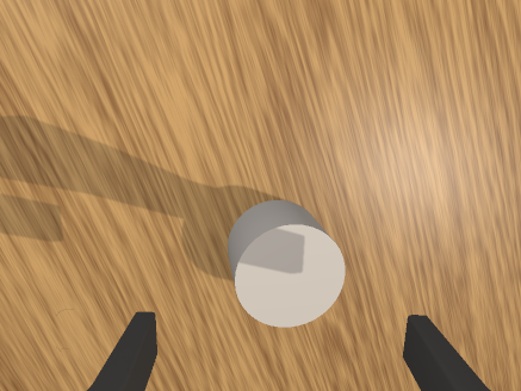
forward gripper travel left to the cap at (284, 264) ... 37 millimeters
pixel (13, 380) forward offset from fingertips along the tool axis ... 53 millimeters
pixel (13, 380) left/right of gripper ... Left
